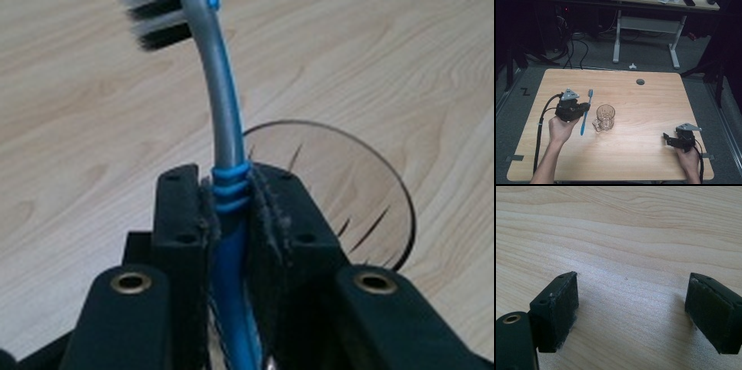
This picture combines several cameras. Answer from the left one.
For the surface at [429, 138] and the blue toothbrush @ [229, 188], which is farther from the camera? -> The surface at [429, 138]
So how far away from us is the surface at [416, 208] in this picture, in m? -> About 0.330 m
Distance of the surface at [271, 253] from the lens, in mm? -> About 84 mm
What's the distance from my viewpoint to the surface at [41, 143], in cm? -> About 29.6 cm
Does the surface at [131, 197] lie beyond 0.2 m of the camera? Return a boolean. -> True
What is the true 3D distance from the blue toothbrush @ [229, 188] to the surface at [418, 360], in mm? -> About 48 mm
